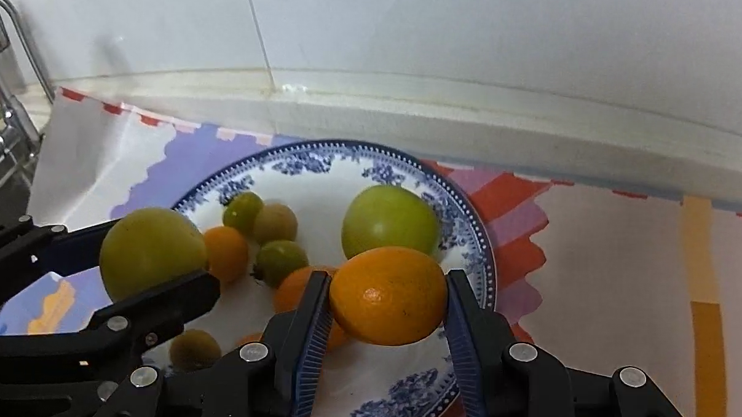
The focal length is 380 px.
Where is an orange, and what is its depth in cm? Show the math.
Position in the image: (390, 292)
Edges: (330, 296), (446, 296)
Size in the image = 446 - 330 = 116 px
Real size ~ 3.4 cm
Depth = focal length * real size / size in the image = 380 * 3.4 / 116 = 11.1 cm
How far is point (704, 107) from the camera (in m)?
0.171
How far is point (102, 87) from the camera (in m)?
0.363
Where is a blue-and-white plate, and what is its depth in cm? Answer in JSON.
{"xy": [380, 397], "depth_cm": 14.6}
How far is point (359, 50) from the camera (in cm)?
23.8
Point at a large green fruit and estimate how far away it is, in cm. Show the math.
Position in the image: (383, 215)
Edges: (343, 222), (437, 218)
Size in the image = sqrt((437 - 343)**2 + (222 - 218)**2) = 94 px
Real size ~ 4.6 cm
Depth = focal length * real size / size in the image = 380 * 4.6 / 94 = 18.6 cm
